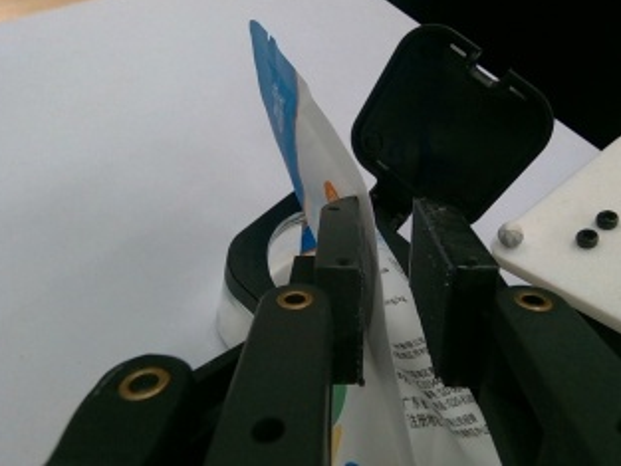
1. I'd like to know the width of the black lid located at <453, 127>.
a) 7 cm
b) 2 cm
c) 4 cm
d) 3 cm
a
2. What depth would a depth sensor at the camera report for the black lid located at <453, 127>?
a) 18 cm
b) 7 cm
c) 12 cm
a
